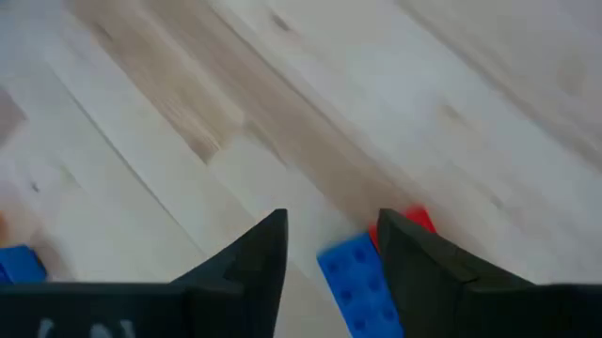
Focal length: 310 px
> Identify whether the blue block near (353, 281) is left or right of the gripper in the image. Answer in a sentence.
The side of the gripper that the blue block near (353, 281) is on is the right.
> What's the camera's distance to the blue block near (353, 281), in centimetres? Answer in a sentence.
The camera sees the blue block near (353, 281) at a depth of 16.4cm.
> Please tell me if, in the camera image, the end effector must shift up or down to be aimed at the blue block near (353, 281). Answer in a sentence.
Going by the hand-eye camera, the hand must shift toward the blue block near (353, 281) down.
